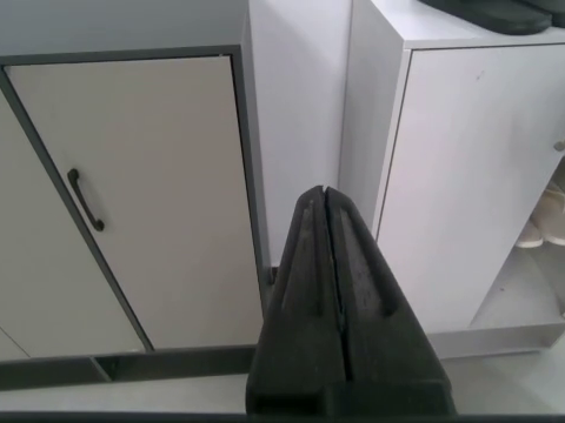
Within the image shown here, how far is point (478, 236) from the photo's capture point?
1.932 feet

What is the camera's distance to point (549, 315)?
81.3 cm

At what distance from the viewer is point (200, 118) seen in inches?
16.67

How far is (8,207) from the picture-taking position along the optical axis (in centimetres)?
50.2

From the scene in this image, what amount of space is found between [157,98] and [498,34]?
1.183 ft

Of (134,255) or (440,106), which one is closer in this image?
(440,106)

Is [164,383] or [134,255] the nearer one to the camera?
[134,255]

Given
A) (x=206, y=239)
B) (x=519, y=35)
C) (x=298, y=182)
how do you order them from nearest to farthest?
1. (x=519, y=35)
2. (x=206, y=239)
3. (x=298, y=182)

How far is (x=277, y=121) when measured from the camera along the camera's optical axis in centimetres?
73.3

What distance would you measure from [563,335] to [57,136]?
1.146 m

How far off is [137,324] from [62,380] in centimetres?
32.8

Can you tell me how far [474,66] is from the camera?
0.400 metres

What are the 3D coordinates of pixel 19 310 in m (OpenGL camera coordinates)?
(-0.449, -0.170, -0.661)

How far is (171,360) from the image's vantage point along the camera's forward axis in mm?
874

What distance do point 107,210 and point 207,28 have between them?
26.4cm

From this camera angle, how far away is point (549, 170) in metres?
0.507

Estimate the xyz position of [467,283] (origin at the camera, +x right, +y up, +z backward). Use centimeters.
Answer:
(33.4, -13.1, -68.0)

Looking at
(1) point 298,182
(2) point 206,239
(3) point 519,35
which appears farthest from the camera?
(1) point 298,182

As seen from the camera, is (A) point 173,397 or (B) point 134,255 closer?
(B) point 134,255

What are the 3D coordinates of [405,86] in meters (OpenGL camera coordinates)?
(0.132, 0.134, -0.410)

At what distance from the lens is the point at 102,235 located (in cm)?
54.3

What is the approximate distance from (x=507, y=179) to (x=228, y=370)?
2.266ft

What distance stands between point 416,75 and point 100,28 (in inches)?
13.90
